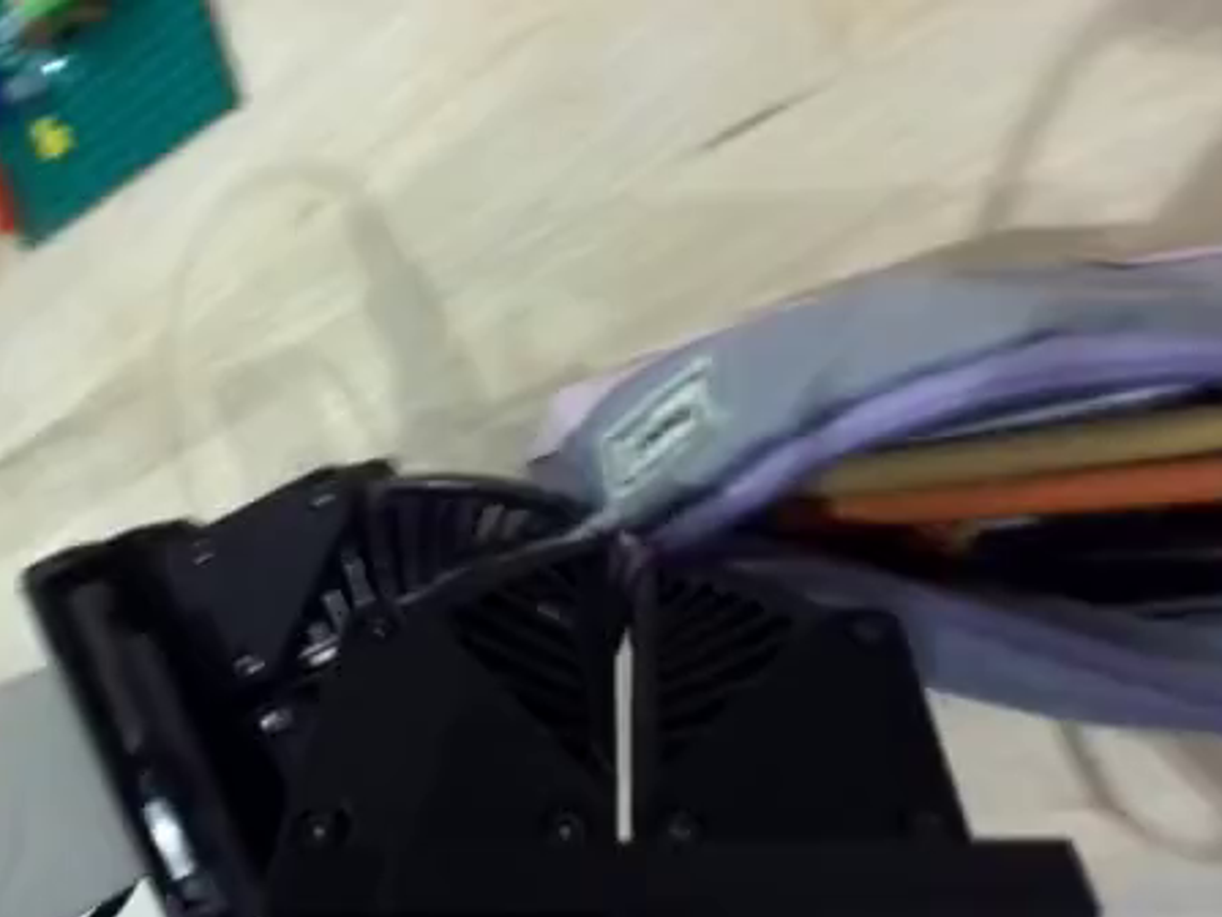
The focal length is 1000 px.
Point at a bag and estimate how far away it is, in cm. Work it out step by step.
Position in the image: (896, 358)
Edges: (1003, 271), (1003, 702)
Apparent size = 702 - 271 = 431 px
Actual size ≈ 8.4 cm
Depth = focal length × actual size / apparent size = 1000 × 8.4 / 431 = 19.5 cm
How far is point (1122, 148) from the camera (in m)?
0.236
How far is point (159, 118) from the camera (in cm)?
39.5
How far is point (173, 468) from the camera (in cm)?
44.1
